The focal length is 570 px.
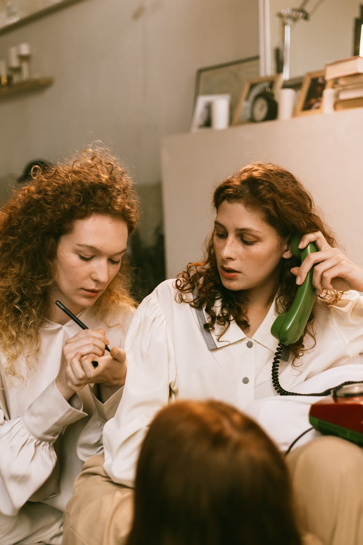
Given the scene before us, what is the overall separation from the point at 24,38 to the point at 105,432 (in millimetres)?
3508

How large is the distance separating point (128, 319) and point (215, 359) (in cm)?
39

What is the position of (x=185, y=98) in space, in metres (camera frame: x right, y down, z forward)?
(0.02, -0.96, 3.17)

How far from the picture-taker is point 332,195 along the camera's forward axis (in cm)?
203

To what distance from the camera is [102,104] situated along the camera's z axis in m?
3.59

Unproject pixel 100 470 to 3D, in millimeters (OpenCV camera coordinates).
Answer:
(-181, 442, 1276)

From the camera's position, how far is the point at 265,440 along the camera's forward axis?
73cm

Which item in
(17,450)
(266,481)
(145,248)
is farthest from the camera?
(145,248)

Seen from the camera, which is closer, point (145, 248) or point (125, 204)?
point (125, 204)

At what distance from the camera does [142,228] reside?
3457 millimetres

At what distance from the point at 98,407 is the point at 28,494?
0.26m

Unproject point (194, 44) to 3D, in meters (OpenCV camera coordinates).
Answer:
(0.07, -1.22, 3.07)

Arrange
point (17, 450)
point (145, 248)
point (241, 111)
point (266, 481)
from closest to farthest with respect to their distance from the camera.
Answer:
1. point (266, 481)
2. point (17, 450)
3. point (241, 111)
4. point (145, 248)

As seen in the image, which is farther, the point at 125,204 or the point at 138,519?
the point at 125,204

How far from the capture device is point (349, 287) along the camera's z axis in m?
1.49

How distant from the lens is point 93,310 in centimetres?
167

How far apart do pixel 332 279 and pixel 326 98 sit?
92cm

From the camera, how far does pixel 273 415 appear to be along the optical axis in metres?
1.21

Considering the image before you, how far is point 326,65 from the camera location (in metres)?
2.08

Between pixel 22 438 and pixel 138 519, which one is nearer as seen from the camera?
pixel 138 519

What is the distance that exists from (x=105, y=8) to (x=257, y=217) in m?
2.62

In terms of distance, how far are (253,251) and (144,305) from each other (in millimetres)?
310

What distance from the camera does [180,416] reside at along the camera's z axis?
0.72 metres
